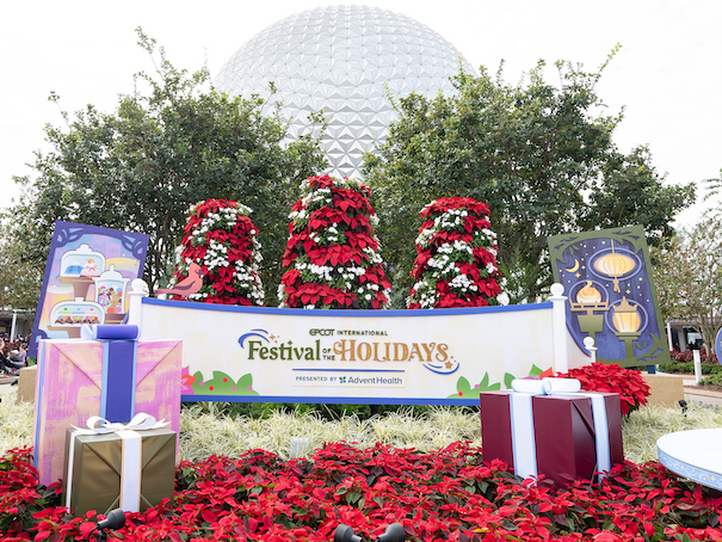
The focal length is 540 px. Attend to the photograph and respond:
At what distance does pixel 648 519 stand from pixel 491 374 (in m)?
3.46

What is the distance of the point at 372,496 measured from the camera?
3.96 metres

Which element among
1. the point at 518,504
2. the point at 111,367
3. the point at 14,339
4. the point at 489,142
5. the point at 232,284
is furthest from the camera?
the point at 14,339

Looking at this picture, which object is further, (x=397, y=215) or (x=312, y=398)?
(x=397, y=215)

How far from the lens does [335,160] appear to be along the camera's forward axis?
21998mm

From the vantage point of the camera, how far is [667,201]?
49.3 ft

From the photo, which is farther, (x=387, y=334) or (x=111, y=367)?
(x=387, y=334)

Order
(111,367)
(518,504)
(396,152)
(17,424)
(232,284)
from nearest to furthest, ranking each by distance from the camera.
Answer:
(518,504)
(111,367)
(17,424)
(232,284)
(396,152)

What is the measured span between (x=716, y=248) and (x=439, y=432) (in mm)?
19980

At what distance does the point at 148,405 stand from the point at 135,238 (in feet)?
26.1

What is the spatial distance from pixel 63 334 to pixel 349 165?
1489 centimetres

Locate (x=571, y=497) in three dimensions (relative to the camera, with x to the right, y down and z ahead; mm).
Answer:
(1602, 1742, 4082)

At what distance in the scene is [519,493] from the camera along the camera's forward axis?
4204mm

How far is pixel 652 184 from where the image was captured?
1506cm

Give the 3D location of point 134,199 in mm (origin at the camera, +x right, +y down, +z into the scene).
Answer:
(-6560, -2017, 15314)

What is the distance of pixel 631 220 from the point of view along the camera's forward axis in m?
15.2

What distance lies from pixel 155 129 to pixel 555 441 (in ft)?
45.6

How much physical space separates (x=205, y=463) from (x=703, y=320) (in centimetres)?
2794

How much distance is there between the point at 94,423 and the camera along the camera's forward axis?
3.97 m

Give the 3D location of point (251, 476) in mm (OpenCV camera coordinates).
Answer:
(-998, 1861, 4673)

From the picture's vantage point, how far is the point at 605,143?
1522 cm

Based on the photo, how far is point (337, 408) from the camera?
7219mm

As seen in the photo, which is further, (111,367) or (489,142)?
(489,142)
